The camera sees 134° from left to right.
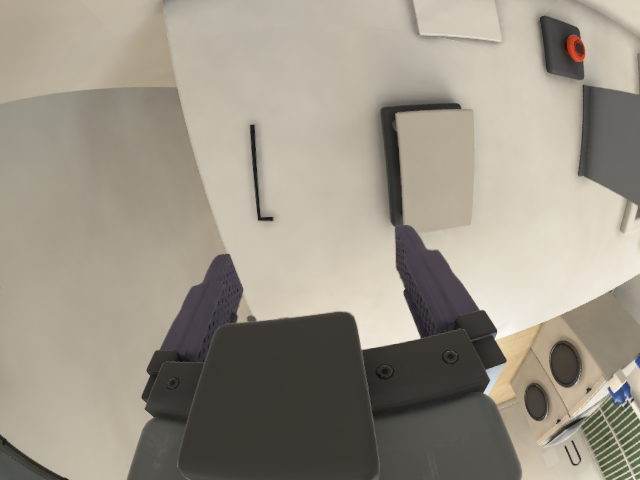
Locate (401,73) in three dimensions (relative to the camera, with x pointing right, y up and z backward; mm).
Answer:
(93, 190, -264)

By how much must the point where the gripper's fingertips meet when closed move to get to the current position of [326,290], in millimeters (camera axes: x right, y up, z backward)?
(13, -64, -249)

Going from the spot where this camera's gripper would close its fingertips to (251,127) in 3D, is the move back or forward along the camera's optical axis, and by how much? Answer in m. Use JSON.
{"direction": "forward", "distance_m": 0.129}

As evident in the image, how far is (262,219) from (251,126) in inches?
4.62

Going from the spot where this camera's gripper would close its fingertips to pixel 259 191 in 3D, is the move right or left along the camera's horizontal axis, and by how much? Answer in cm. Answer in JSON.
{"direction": "left", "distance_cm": 7.2}

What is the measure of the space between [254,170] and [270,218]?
0.214ft

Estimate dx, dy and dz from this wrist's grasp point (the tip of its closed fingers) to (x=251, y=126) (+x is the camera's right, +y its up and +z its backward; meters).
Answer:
(-0.074, 0.141, -0.128)

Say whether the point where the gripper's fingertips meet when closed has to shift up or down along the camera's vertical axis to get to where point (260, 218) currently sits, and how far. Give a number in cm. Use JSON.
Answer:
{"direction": "up", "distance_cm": 3.9}

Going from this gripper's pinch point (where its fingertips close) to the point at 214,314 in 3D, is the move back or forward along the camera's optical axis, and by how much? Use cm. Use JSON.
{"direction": "back", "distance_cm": 3.8}

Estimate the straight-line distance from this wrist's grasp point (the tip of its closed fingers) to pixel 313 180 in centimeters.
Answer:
18.8

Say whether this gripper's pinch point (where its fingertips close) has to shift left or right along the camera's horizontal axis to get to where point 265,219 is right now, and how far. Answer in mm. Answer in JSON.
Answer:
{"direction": "left", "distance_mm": 66}

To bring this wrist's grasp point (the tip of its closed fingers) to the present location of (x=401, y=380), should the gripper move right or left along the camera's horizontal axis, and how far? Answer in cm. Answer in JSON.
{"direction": "right", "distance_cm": 2.3}

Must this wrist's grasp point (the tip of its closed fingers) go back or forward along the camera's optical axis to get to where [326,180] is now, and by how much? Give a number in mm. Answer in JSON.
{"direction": "forward", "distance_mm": 169}

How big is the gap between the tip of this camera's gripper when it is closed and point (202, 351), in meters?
0.081

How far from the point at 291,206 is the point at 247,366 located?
30.4 centimetres

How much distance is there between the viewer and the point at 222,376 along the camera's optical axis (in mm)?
43

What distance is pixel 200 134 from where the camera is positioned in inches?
11.50

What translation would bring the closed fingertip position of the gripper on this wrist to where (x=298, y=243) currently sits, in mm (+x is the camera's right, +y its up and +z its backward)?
(-26, 7, -209)

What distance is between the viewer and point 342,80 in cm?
26.9

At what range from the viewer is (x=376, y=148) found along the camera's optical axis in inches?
12.13
